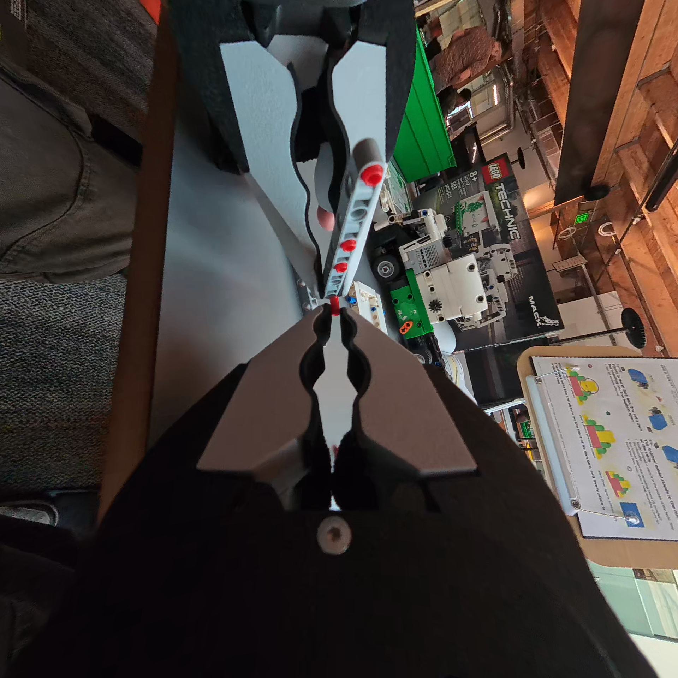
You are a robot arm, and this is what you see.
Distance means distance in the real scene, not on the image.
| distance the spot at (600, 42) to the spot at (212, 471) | 6.10m |
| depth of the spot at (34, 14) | 0.76m |
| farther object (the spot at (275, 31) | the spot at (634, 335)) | the spot at (634, 335) |
